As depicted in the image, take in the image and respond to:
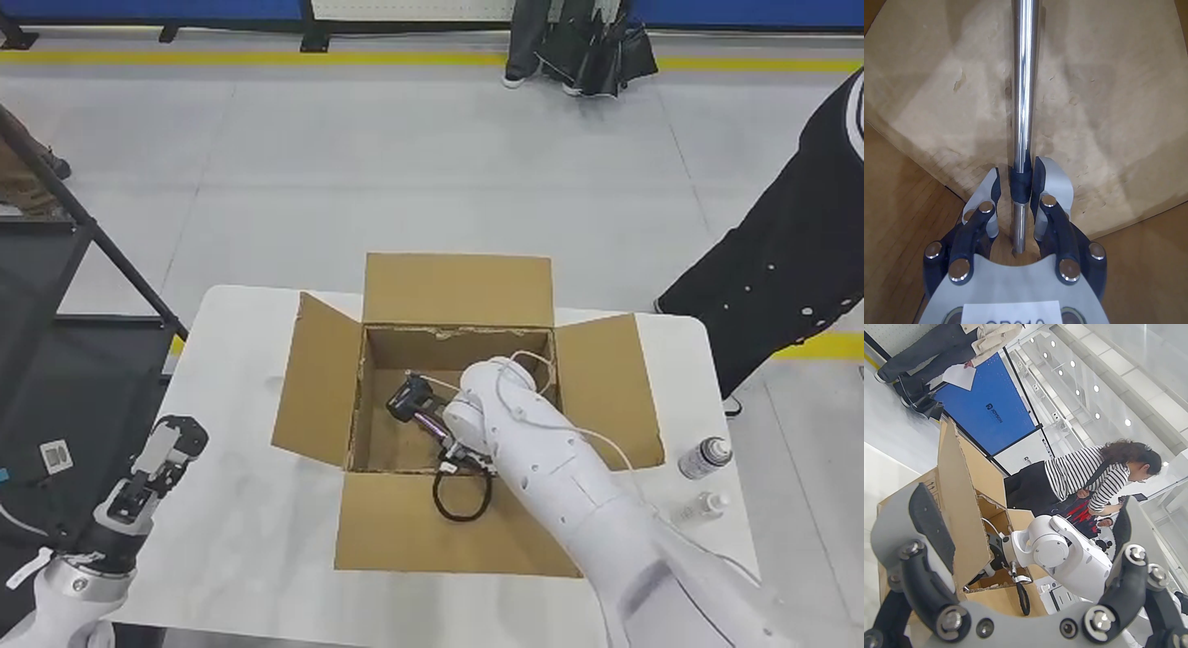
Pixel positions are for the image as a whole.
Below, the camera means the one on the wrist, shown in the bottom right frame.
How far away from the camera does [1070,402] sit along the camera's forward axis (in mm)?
6358

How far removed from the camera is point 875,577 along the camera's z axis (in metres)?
0.330

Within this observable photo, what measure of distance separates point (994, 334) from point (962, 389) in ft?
2.735

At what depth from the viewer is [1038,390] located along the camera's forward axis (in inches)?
244.74

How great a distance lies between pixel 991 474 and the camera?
2.004ft

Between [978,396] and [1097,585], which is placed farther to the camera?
[978,396]

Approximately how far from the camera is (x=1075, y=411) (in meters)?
6.327

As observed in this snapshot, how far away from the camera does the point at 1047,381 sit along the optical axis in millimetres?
6362

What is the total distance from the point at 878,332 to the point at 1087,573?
2.523 meters

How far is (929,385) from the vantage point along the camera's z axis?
2.194 m

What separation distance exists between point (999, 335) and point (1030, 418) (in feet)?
5.101

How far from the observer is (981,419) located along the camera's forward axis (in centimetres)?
300.0

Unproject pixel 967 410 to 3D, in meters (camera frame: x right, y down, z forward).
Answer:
(-0.821, -1.056, 2.775)

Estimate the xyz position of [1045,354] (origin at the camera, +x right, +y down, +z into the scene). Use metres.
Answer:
(0.636, -4.326, 6.472)

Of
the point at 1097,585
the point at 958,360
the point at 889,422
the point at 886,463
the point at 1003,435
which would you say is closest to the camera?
the point at 1097,585

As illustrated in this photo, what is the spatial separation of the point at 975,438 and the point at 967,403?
667mm

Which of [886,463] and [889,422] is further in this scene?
[889,422]

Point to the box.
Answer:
[964,502]
